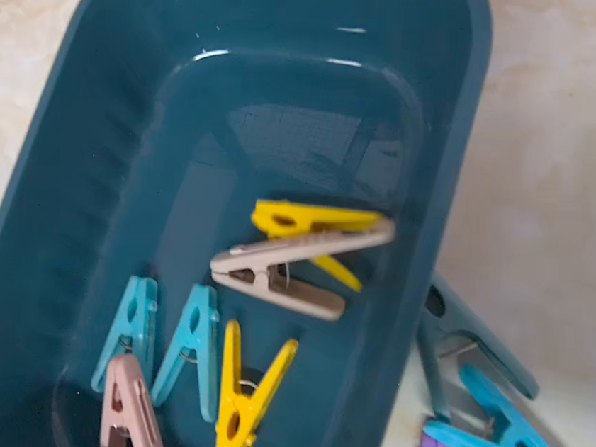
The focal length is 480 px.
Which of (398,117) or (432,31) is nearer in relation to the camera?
(432,31)

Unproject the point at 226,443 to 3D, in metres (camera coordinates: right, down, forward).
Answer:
(-0.030, 0.085, 0.187)

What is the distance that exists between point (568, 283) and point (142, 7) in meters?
0.206

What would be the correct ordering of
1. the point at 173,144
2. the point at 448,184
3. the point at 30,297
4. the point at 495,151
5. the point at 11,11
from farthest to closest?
the point at 11,11 → the point at 173,144 → the point at 495,151 → the point at 30,297 → the point at 448,184

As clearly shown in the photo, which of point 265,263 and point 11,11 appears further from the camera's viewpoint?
point 11,11

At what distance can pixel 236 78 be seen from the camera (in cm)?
24.9

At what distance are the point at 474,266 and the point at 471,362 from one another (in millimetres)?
36

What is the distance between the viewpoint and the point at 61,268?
0.681ft

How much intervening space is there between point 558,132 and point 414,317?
116mm

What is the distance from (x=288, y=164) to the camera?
9.10 inches

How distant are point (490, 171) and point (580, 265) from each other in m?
0.047

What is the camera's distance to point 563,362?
0.629 feet

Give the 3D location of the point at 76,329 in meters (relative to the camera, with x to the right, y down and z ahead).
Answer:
(-0.112, 0.049, 0.220)

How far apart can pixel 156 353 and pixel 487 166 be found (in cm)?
16.2

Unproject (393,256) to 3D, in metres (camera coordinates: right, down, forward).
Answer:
(0.036, 0.014, 0.202)

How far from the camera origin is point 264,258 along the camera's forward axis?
0.202 metres

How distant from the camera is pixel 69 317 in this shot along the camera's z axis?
0.215 metres

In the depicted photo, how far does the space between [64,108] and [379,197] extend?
0.141 metres

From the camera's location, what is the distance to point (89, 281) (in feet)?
0.737

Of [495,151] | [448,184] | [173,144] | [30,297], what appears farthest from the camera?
[173,144]

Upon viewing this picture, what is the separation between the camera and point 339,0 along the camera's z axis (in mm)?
216

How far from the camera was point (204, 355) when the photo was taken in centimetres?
20.0
